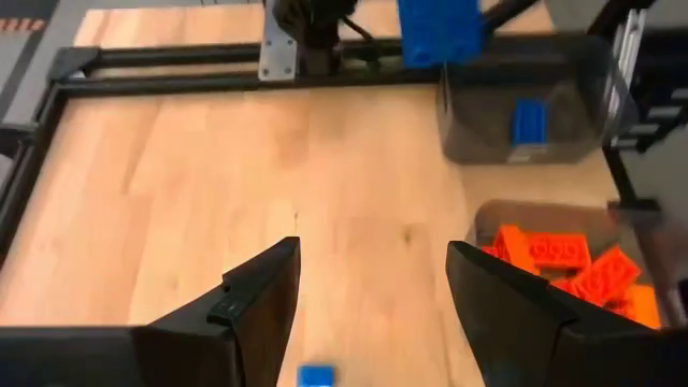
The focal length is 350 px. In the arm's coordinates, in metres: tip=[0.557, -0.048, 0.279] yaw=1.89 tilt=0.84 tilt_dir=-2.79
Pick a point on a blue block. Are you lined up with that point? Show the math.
Blue block: at (529, 123)
Where the gripper would land if lowered vertically: (367, 344)
Gap right in the picture ≈ 0.205 m
Gap up in the picture ≈ 0.247 m
Picture right, in the arm's axes = (cos(yaw), sin(yaw)) = (cos(1.89), sin(1.89)) = (-0.314, 0.949)
Picture up, in the arm's axes = (-sin(yaw), cos(yaw)) = (-0.949, -0.314)
Move = gap right × picture right + gap up × picture up = 0.205 × (-0.314, 0.949) + 0.247 × (-0.949, -0.314) = (-0.299, 0.117) m
New position = tip + move = (0.557, -0.048) + (-0.299, 0.117) = (0.258, 0.069) m
Length of the move = √((-0.299)² + 0.117²) = 0.321 m
Lined up (within 0.02 m)? 0.321 ≥ 0.02, so no
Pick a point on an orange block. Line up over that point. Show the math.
Orange block: at (510, 241)
Where the gripper would land if lowered vertically: (367, 344)
Gap right in the picture ≈ 0.141 m
Gap up in the picture ≈ 0.088 m
Picture right, in the arm's axes = (cos(yaw), sin(yaw)) = (cos(1.89), sin(1.89)) = (-0.314, 0.949)
Picture up, in the arm's axes = (-sin(yaw), cos(yaw)) = (-0.949, -0.314)
Move = gap right × picture right + gap up × picture up = 0.141 × (-0.314, 0.949) + 0.088 × (-0.949, -0.314) = (-0.128, 0.106) m
New position = tip + move = (0.557, -0.048) + (-0.128, 0.106) = (0.429, 0.058) m
Length of the move = √((-0.128)² + 0.106²) = 0.166 m
Already lined up (within 0.02 m)? 0.166 ≥ 0.02, so no
